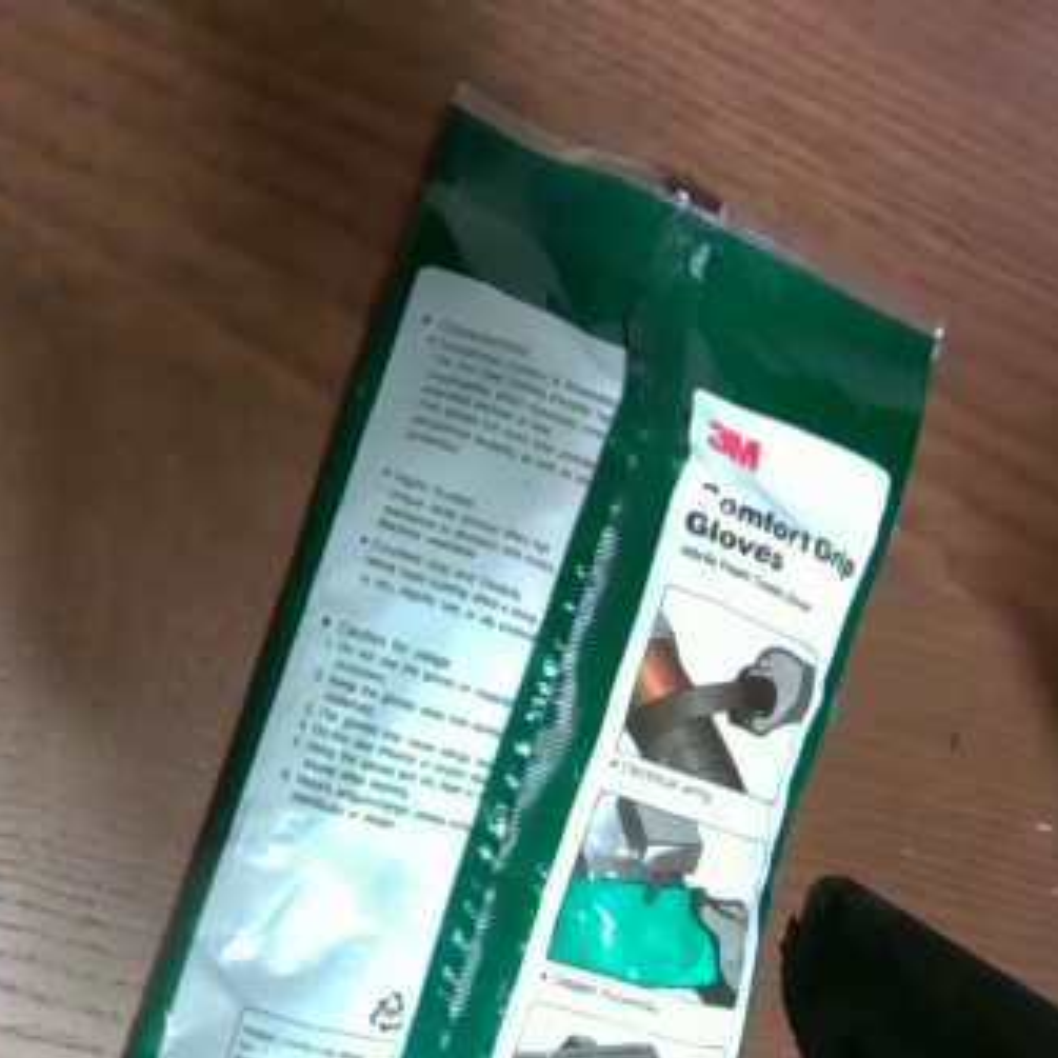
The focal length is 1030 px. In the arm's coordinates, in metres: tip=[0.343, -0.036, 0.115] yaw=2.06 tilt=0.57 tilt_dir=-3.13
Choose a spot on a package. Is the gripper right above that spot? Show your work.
Package: at (465, 945)
Spot straight below the gripper: (203, 758)
Offset right in the image ≈ 0.054 m
Offset up in the image ≈ -0.040 m
Image right, in the arm's axes = (cos(yaw), sin(yaw)) = (cos(2.06), sin(2.06)) = (-0.470, 0.883)
Image up, in the arm's axes = (-sin(yaw), cos(yaw)) = (-0.883, -0.470)
Move = offset right * image right + offset up * image up = 0.054 * (-0.470, 0.883) + (-0.040) * (-0.883, -0.470) = (0.010, 0.066) m
New position = tip + move = (0.343, -0.036) + (0.010, 0.066) = (0.353, 0.030) m
Distance to move = sqrt(0.010^2 + 0.066^2) = 0.067 m
Lined up (within 0.02 m)? 0.067 >= 0.02, so no
